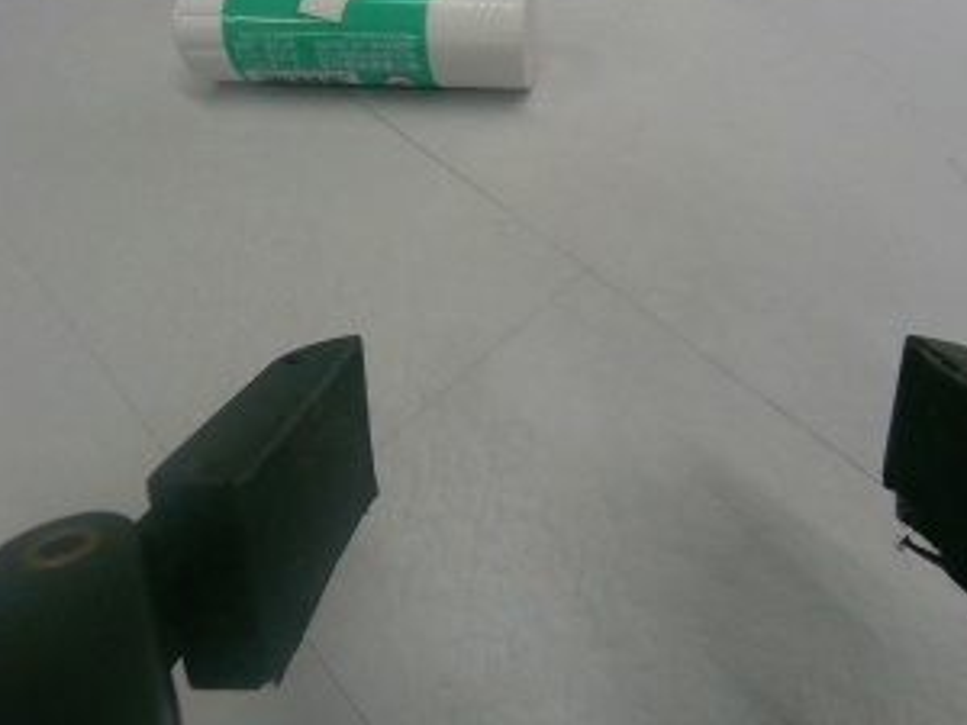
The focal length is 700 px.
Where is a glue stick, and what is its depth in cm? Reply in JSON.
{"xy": [369, 37], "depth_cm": 18.3}
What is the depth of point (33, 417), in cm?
15.1
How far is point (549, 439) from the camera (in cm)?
14.2
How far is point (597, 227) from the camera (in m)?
0.170
